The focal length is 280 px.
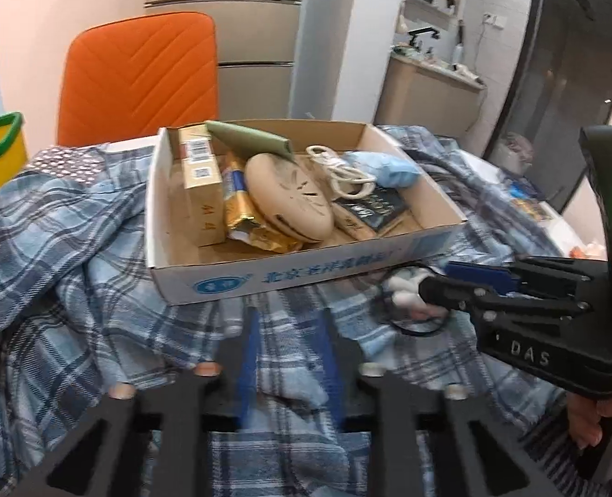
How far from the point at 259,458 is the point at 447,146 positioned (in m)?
0.463

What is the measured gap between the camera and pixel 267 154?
198mm

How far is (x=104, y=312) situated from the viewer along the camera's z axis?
0.131 metres

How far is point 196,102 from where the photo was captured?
0.445m

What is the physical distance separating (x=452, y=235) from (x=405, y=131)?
0.280 m

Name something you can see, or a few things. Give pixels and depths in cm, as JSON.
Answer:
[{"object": "blue plaid shirt", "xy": [55, 258], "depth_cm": 12.8}, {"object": "round beige disc", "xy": [291, 197], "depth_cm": 18.8}, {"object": "orange chair", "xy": [138, 78], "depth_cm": 40.0}, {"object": "box", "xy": [287, 276], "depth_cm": 17.4}, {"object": "toy", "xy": [406, 292], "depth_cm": 17.9}]

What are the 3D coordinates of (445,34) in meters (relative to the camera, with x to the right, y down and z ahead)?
(1.020, -1.486, 1.390)

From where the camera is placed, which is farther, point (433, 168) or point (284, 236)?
point (433, 168)

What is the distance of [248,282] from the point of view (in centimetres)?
16.5

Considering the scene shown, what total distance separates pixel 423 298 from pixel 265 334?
0.101 meters

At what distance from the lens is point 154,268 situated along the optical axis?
0.433 ft

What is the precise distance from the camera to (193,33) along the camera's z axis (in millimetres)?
379

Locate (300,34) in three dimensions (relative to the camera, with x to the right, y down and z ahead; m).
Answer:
(-0.005, -1.143, 1.207)

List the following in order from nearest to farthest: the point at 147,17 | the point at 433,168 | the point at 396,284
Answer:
the point at 396,284, the point at 433,168, the point at 147,17

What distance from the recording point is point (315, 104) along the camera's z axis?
1276 millimetres

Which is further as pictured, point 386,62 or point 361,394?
point 386,62

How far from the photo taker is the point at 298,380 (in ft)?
0.429

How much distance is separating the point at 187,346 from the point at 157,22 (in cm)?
56.5
